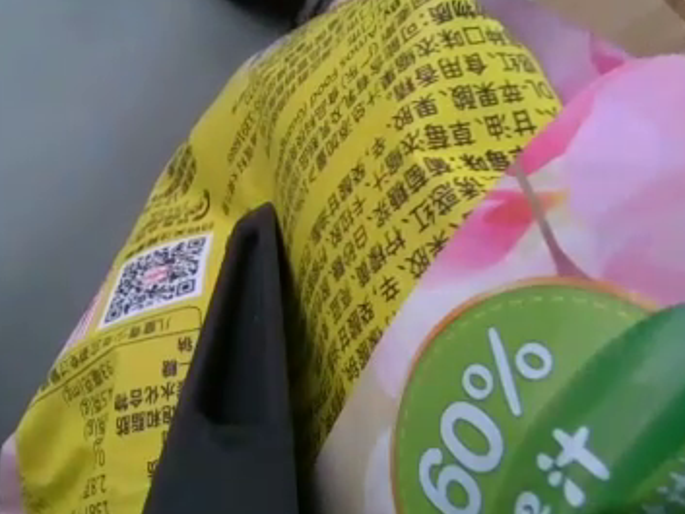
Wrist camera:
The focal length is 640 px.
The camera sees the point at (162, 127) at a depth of 1.4 m.
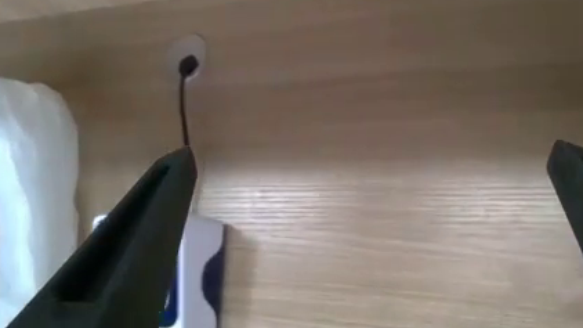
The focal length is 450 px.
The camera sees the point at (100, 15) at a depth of 0.6 m.
